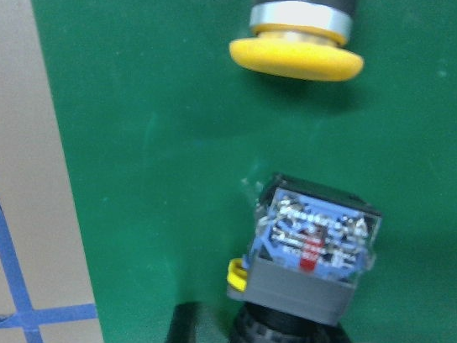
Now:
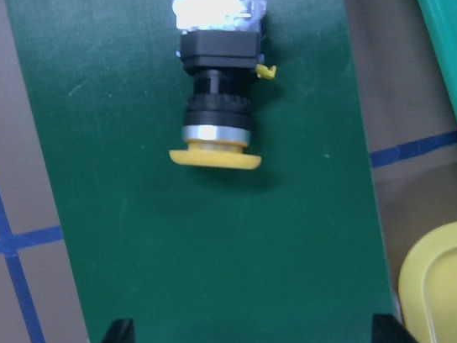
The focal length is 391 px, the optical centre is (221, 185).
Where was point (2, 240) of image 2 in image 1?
[21, 315]
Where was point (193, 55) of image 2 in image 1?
moved
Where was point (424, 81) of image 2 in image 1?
out of view
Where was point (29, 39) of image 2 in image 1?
[83, 161]
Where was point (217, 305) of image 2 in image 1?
out of view
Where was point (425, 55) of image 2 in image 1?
out of view
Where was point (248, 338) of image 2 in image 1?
out of view
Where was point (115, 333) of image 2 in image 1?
on the gripper
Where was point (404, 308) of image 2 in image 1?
out of view
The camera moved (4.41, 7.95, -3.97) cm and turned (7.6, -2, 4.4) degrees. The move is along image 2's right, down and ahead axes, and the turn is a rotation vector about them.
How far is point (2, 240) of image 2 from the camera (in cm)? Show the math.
In image 1: (21, 315)
Lens distortion: small
With the camera's turn undone = (21, 315) rotated by (-7.6, 2, -4.4) degrees = (40, 388)
Shift in y = 388 - 240 = 148 px
Pixels from centre = 388 - 185 = 203 px
Depth = (focal length · move down - pixels from centre · move ahead) / shift = (391 · 7.95 - 203 · (-3.97)) / 148 = (3108.45 - (-805.91)) / 148 = 3914.36 / 148 = 26.4 cm
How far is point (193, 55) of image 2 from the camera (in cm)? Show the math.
In image 1: it moved, so can't triangulate
Depth by eye ≈ 15.3 cm
